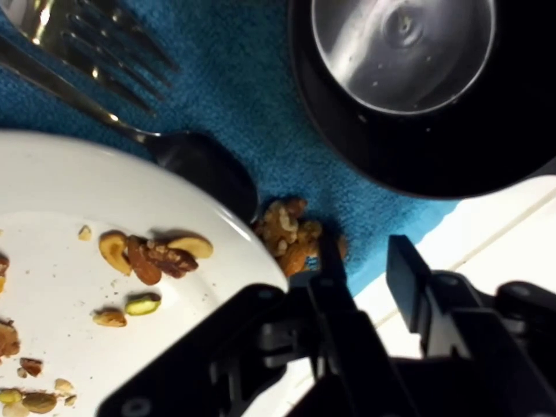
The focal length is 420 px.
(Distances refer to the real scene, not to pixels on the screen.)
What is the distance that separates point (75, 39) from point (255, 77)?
62mm

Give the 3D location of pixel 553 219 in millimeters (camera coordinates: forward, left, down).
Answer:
(201, -133, 5)

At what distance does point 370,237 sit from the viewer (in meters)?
0.195

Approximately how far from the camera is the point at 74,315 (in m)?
0.203

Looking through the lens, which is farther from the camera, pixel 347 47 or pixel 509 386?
pixel 347 47

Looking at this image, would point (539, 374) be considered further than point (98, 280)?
No

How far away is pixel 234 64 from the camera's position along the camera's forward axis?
0.155m

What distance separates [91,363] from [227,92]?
15.5 centimetres

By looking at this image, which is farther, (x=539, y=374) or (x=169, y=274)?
(x=169, y=274)

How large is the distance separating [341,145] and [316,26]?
48mm

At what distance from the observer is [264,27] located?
149mm

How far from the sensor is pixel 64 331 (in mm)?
207

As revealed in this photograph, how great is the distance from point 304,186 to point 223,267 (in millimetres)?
49

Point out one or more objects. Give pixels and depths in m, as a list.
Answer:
- blue towel [239, 98]: 0.161 m
- table [529, 243]: 0.208 m
- black pan [459, 151]: 0.151 m
- plate [48, 179]: 0.160 m

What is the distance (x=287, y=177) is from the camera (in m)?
0.178

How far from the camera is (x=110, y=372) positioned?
0.222 metres

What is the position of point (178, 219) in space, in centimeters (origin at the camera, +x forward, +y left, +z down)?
(17.0, 4.0, 0.4)

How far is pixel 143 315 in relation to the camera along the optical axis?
20.2cm
